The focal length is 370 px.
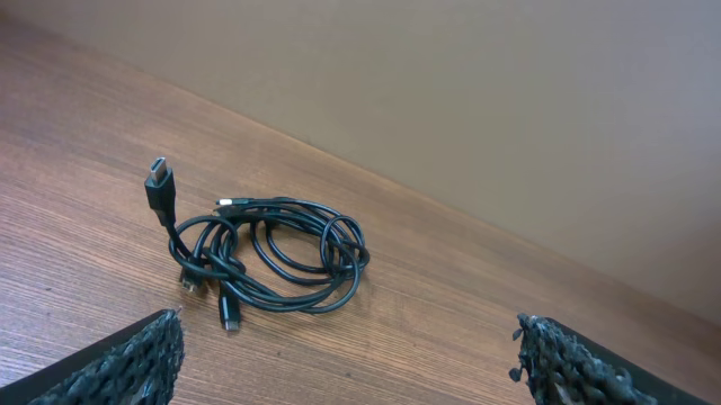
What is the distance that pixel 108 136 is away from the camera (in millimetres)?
399

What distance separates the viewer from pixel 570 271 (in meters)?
0.665

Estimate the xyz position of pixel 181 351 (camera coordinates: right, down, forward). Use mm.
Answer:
(-47, 39, 95)

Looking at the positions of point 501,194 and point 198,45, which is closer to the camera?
point 198,45

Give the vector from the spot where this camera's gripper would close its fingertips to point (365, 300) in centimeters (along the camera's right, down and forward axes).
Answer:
(0.5, 6.4, 27.1)

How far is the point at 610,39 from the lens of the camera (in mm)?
528

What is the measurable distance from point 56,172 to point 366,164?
427 mm

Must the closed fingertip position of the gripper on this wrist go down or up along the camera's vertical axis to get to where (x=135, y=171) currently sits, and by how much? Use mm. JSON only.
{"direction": "up", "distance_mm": 67}

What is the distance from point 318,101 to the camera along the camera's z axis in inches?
23.25

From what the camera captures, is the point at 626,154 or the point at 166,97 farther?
the point at 626,154

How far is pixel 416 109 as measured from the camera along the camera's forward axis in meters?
0.590

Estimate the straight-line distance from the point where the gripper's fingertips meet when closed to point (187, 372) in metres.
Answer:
0.194

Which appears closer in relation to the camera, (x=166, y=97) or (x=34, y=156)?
(x=34, y=156)

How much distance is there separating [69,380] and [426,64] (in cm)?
57.1

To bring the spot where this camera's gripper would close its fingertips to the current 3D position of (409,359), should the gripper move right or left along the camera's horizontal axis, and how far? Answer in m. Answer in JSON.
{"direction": "right", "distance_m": 0.044}

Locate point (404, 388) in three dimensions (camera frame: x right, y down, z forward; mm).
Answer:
(36, 152, 299)

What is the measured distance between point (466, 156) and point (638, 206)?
0.335 m

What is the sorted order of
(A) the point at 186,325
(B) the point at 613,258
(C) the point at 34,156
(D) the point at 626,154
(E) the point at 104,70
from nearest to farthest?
(A) the point at 186,325 < (C) the point at 34,156 < (E) the point at 104,70 < (D) the point at 626,154 < (B) the point at 613,258

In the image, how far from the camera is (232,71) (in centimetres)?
57.2

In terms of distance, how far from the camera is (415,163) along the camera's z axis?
2.090 feet

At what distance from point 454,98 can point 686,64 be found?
0.342 metres

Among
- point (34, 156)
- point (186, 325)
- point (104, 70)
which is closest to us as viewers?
point (186, 325)

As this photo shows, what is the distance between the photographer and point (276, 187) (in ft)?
1.536

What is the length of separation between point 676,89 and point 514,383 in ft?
1.723

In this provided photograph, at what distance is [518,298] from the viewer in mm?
502

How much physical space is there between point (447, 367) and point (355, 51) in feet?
1.467

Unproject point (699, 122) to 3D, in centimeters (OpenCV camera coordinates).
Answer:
(54.1, -13.1, 57.9)
